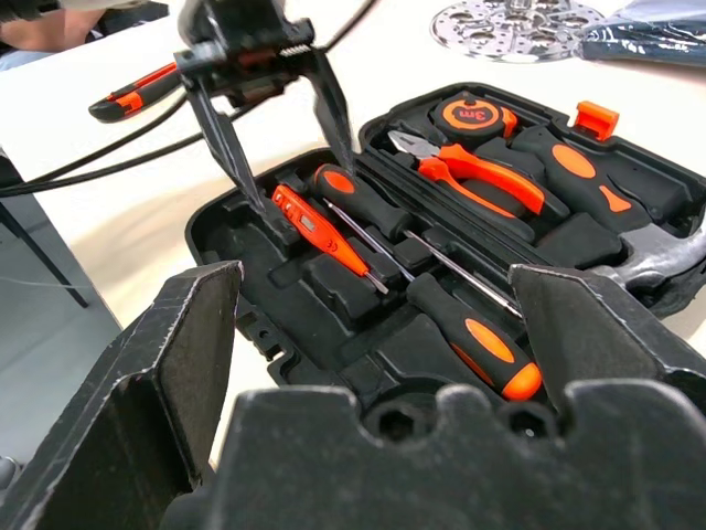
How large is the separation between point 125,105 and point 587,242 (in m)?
0.440

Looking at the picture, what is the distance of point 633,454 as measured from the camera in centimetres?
4.3

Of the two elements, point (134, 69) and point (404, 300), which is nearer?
point (404, 300)

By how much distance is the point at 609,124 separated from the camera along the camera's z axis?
30.9cm

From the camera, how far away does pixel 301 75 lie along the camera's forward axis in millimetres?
276

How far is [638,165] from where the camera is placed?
296 mm

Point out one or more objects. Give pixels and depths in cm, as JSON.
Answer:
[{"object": "tape measure", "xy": [474, 115], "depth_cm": 34.8}, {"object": "slim red screwdriver", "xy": [321, 228], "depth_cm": 28.4}]

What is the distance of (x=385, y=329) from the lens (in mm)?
247

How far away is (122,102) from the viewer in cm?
44.7

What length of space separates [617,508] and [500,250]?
22.4 cm

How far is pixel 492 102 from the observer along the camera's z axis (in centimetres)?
35.9

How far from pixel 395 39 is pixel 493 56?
0.403 ft

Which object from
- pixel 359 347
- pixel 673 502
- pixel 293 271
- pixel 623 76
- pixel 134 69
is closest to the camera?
pixel 673 502

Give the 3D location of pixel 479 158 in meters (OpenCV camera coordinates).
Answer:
(0.093, -0.073, 0.317)

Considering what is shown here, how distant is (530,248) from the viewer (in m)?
0.251

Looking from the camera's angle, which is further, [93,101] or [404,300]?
[93,101]

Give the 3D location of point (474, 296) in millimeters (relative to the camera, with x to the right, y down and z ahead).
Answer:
(71, 20, 249)

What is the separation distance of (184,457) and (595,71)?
504 millimetres
